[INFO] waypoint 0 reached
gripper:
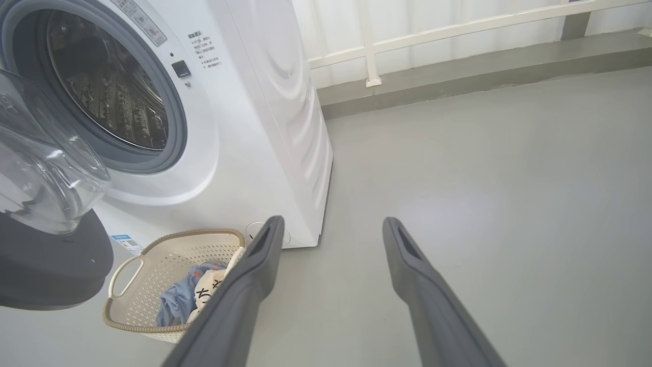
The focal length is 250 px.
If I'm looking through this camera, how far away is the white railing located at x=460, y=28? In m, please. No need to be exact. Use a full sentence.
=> From the lens, the white railing located at x=460, y=28 is about 1.03 m away.
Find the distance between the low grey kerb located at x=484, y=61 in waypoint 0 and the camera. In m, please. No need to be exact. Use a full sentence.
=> The range from the camera to the low grey kerb located at x=484, y=61 in waypoint 0 is 1.09 m.
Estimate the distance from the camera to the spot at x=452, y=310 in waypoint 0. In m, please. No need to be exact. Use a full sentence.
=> The camera sees the spot at x=452, y=310 in waypoint 0 at a depth of 0.07 m.
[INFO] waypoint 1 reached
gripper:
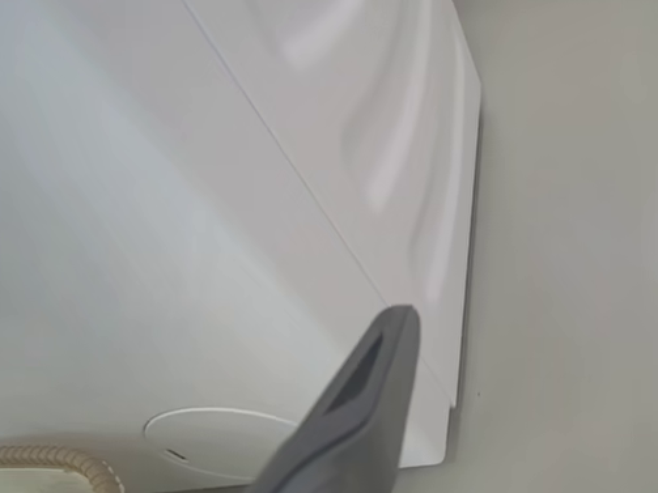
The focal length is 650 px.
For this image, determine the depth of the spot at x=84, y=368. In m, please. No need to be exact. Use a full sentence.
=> The z-distance from the camera to the spot at x=84, y=368 is 0.37 m.
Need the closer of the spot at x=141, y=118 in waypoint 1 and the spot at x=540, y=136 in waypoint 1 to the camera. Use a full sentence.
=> Checking the spot at x=141, y=118 in waypoint 1 against the spot at x=540, y=136 in waypoint 1, the one with less depth is the spot at x=141, y=118 in waypoint 1.
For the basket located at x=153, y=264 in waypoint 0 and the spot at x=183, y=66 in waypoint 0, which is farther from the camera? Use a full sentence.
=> Depth comparison of the basket located at x=153, y=264 in waypoint 0 and the spot at x=183, y=66 in waypoint 0: the farther is the basket located at x=153, y=264 in waypoint 0.
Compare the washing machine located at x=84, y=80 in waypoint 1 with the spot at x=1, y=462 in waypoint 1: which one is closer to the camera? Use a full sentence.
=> From the camera's viewpoint, the closer of the washing machine located at x=84, y=80 in waypoint 1 and the spot at x=1, y=462 in waypoint 1 is the washing machine located at x=84, y=80 in waypoint 1.
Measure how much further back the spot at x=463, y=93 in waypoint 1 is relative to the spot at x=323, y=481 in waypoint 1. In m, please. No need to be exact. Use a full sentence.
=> The depth of the spot at x=463, y=93 in waypoint 1 exceeds that of the spot at x=323, y=481 in waypoint 1 by 0.52 m.
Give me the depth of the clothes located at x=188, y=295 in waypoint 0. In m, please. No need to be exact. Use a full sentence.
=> In camera coordinates, the clothes located at x=188, y=295 in waypoint 0 has a depth of 0.55 m.
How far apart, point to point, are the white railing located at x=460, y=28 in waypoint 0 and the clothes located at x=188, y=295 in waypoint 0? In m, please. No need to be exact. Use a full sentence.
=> Going straight from the white railing located at x=460, y=28 in waypoint 0 to the clothes located at x=188, y=295 in waypoint 0 covers 1.38 m.
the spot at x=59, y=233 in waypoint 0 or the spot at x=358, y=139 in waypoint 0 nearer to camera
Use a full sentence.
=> Of the two, the spot at x=59, y=233 in waypoint 0 and the spot at x=358, y=139 in waypoint 0, the one nearest the camera is the spot at x=59, y=233 in waypoint 0.
